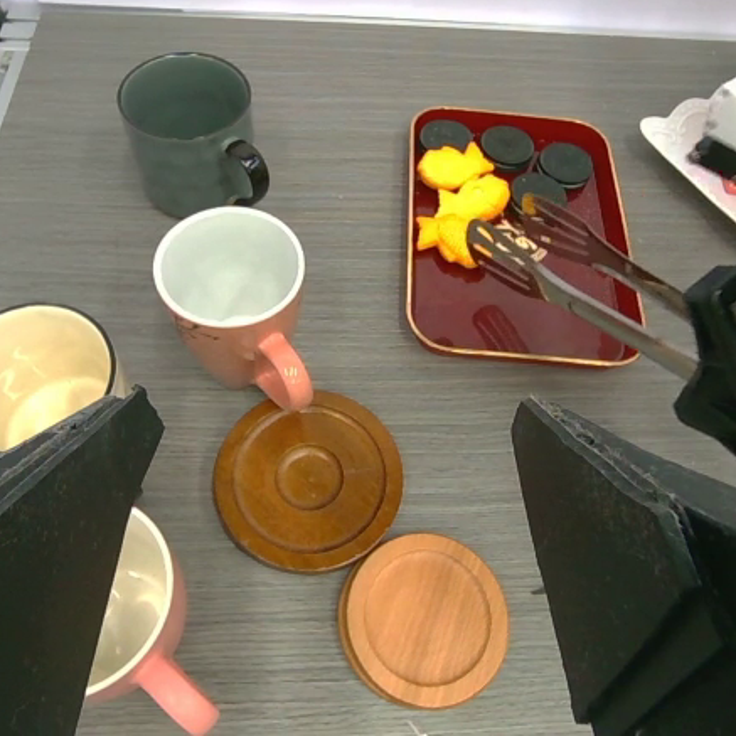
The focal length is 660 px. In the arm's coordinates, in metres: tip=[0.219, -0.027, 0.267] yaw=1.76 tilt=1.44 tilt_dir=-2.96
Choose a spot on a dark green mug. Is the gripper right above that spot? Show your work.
Dark green mug: at (186, 103)
Going straight down, the gripper lands at: (311, 614)
Gap right in the image: about -0.102 m
Gap up in the image: about 0.344 m
Image right, in the arm's axes = (cos(yaw), sin(yaw)) = (cos(1.76), sin(1.76)) = (-0.188, 0.982)
Image up, in the arm's axes = (-sin(yaw), cos(yaw)) = (-0.982, -0.188)
Move = gap right * image right + gap up * image up = -0.102 * (-0.188, 0.982) + 0.344 * (-0.982, -0.188) = (-0.319, -0.165) m
New position = tip + move = (0.219, -0.027) + (-0.319, -0.165) = (-0.100, -0.192) m
Length of the move = sqrt((-0.319)^2 + (-0.165)^2) = 0.359 m
Lined up (within 0.02 m)? 0.359 >= 0.02, so no
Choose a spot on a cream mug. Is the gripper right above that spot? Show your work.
Cream mug: at (32, 364)
Going straight down, the gripper lands at: (311, 614)
Gap right in the image: about -0.164 m
Gap up in the image: about 0.125 m
Image right, in the arm's axes = (cos(yaw), sin(yaw)) = (cos(1.76), sin(1.76)) = (-0.188, 0.982)
Image up, in the arm's axes = (-sin(yaw), cos(yaw)) = (-0.982, -0.188)
Move = gap right * image right + gap up * image up = -0.164 * (-0.188, 0.982) + 0.125 * (-0.982, -0.188) = (-0.092, -0.185) m
New position = tip + move = (0.219, -0.027) + (-0.092, -0.185) = (0.127, -0.212) m
Length of the move = sqrt((-0.092)^2 + (-0.185)^2) = 0.207 m
Lined up (within 0.02 m)? 0.207 >= 0.02, so no
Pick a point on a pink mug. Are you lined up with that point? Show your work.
Pink mug: at (231, 260)
Going straight down, the gripper lands at: (311, 614)
Gap right in the image: about -0.054 m
Gap up in the image: about 0.191 m
Image right, in the arm's axes = (cos(yaw), sin(yaw)) = (cos(1.76), sin(1.76)) = (-0.188, 0.982)
Image up, in the arm's axes = (-sin(yaw), cos(yaw)) = (-0.982, -0.188)
Move = gap right * image right + gap up * image up = -0.054 * (-0.188, 0.982) + 0.191 * (-0.982, -0.188) = (-0.177, -0.089) m
New position = tip + move = (0.219, -0.027) + (-0.177, -0.089) = (0.042, -0.116) m
Length of the move = sqrt((-0.177)^2 + (-0.089)^2) = 0.198 m
Lined up (within 0.02 m)? 0.198 >= 0.02, so no
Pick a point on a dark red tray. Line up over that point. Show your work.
Dark red tray: at (467, 314)
Going straight down, the gripper lands at: (311, 614)
Gap right in the image: about 0.106 m
Gap up in the image: about 0.200 m
Image right, in the arm's axes = (cos(yaw), sin(yaw)) = (cos(1.76), sin(1.76)) = (-0.188, 0.982)
Image up, in the arm's axes = (-sin(yaw), cos(yaw)) = (-0.982, -0.188)
Move = gap right * image right + gap up * image up = 0.106 * (-0.188, 0.982) + 0.200 * (-0.982, -0.188) = (-0.216, 0.066) m
New position = tip + move = (0.219, -0.027) + (-0.216, 0.066) = (0.003, 0.039) m
Length of the move = sqrt((-0.216)^2 + 0.066^2) = 0.226 m
Lined up to begin with (within 0.02 m)? 0.226 >= 0.02, so no
